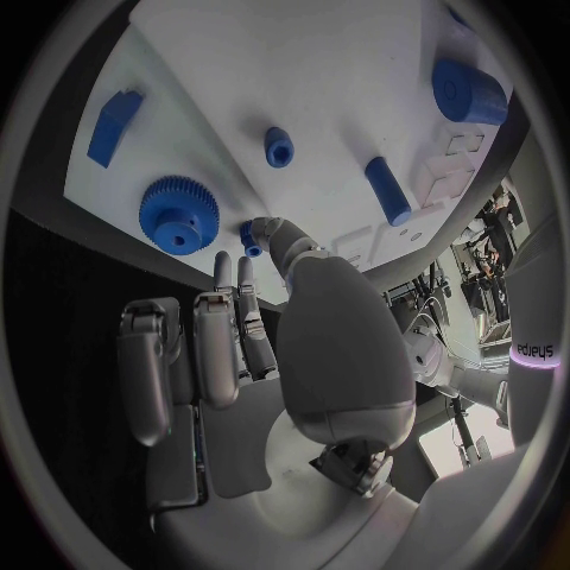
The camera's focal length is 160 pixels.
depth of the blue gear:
8.8 cm
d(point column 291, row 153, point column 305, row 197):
4.9 cm
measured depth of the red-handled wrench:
not in frame
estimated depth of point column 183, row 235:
9.7 cm
